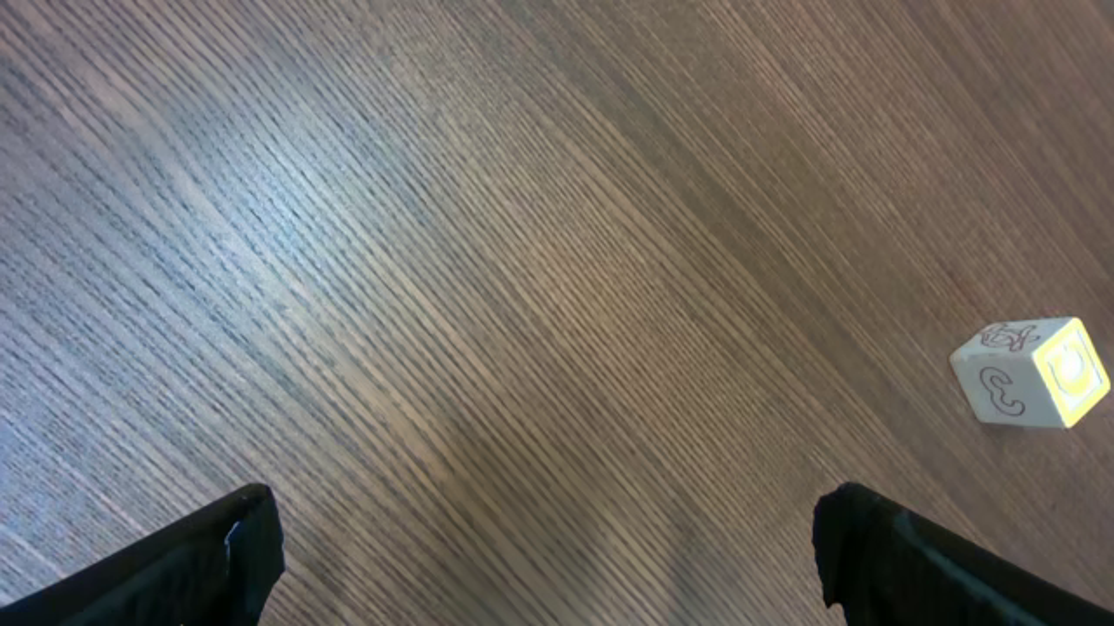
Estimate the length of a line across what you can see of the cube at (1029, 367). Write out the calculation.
Real size ≈ 3.9 cm
Edges: (1026, 320), (1034, 424)
Size in the image = √((1034 − 1026)² + (424 − 320)²) = 104 px
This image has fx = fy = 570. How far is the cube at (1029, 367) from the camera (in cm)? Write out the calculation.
Distance = focal length × real size ÷ size in the image = 570 × 3.9 ÷ 104 = 21.4 cm
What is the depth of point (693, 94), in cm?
20.3
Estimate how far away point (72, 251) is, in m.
0.138
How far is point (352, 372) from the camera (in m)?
0.155
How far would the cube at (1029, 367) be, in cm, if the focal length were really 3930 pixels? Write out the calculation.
Distance = focal length × real size ÷ size in the image = 3930 × 3.9 ÷ 104 = 147.4 cm
